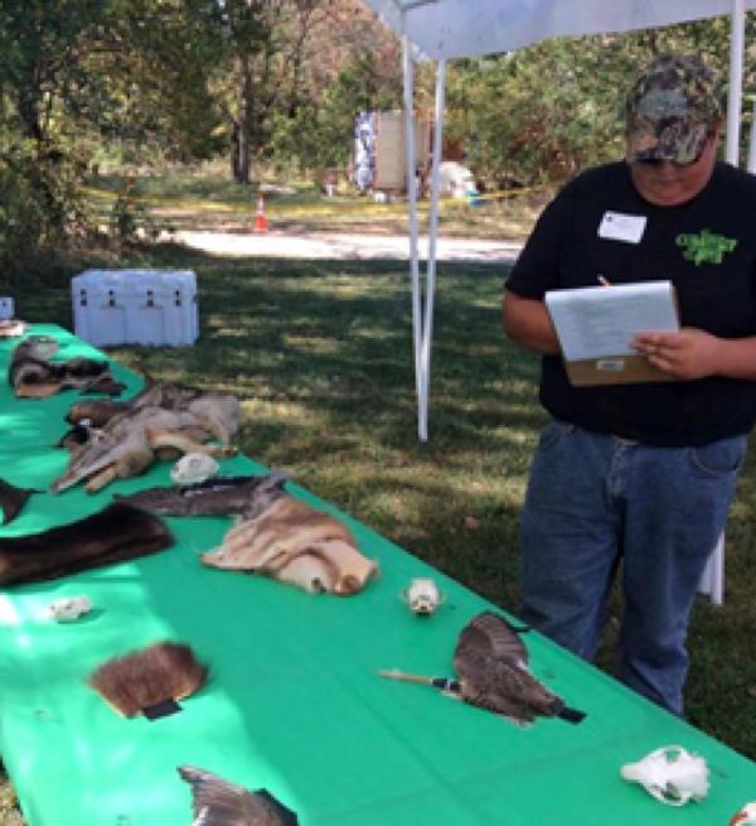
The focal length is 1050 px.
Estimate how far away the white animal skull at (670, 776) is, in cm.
154.4
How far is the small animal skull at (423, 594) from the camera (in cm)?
216.0
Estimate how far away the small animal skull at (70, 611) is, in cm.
211.9
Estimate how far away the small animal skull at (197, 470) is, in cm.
292.8
